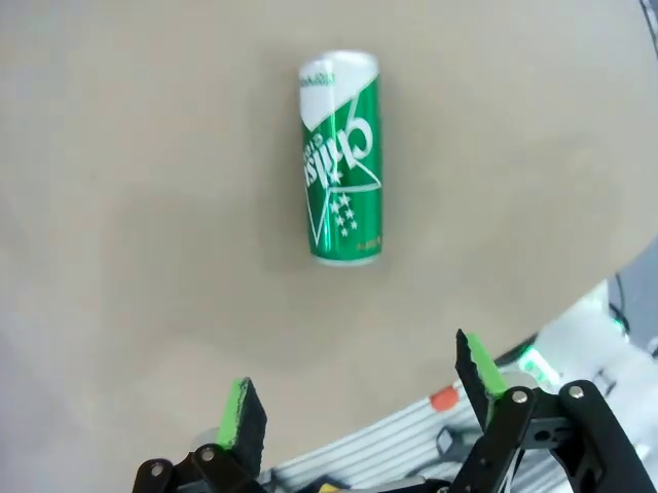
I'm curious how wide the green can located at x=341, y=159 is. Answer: Somewhere near 50 mm.
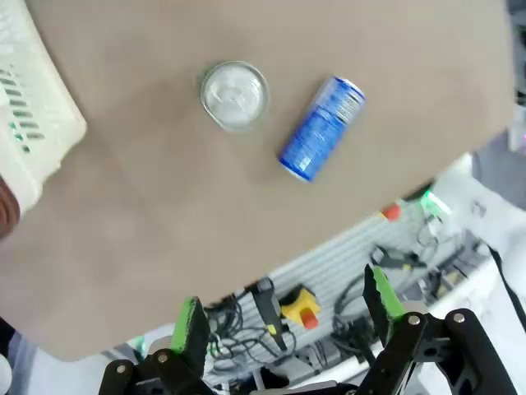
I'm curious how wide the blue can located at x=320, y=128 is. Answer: Somewhere near 55 mm.
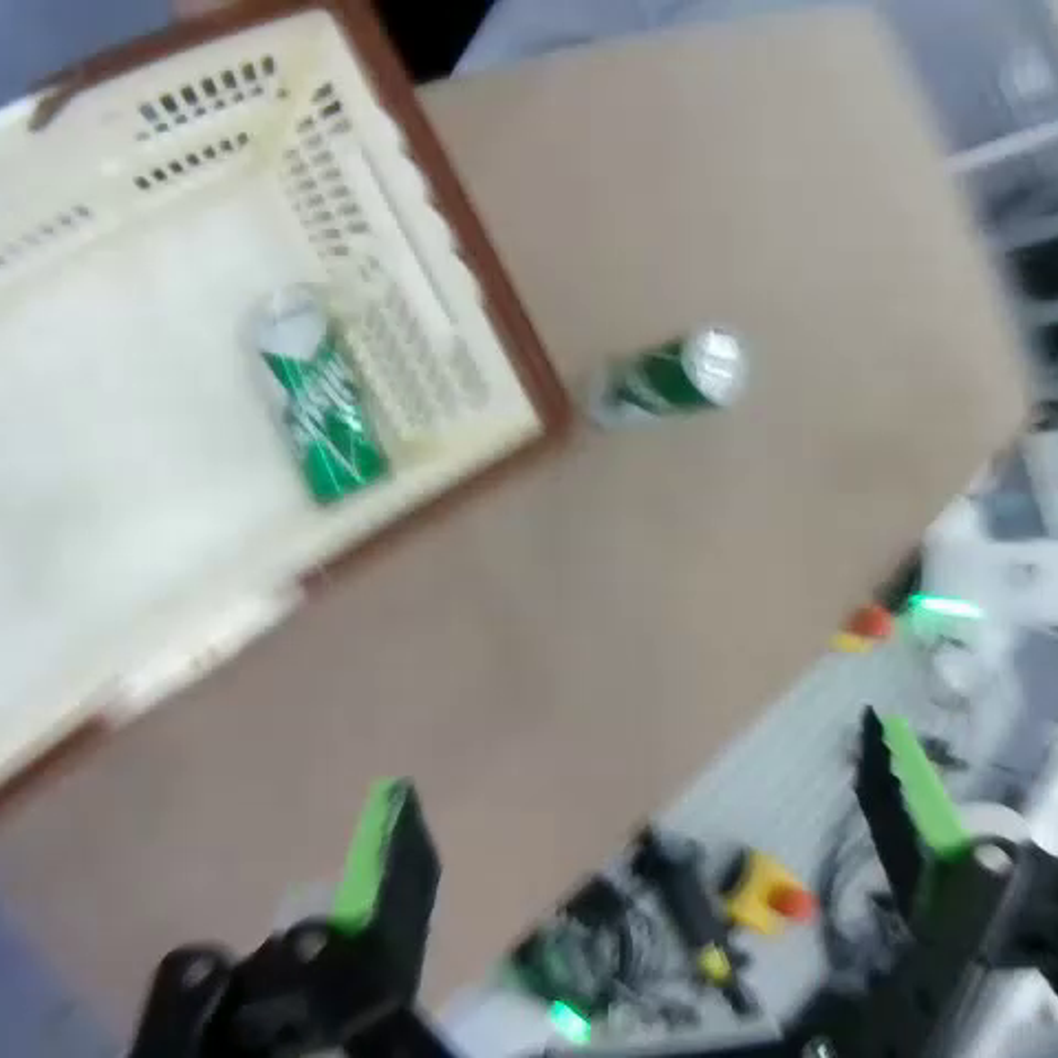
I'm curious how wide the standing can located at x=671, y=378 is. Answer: Somewhere near 50 mm.
